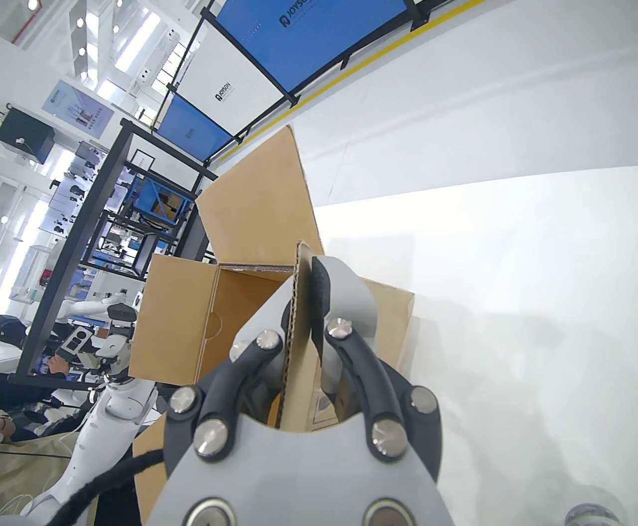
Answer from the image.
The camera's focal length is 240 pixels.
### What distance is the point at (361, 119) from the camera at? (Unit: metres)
1.691

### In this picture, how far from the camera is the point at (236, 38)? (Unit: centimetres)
213.9

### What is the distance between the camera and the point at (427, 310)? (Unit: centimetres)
33.6

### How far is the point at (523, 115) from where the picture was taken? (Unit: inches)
35.4

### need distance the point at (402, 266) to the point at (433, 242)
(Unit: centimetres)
6.0

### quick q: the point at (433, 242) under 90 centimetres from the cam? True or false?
True

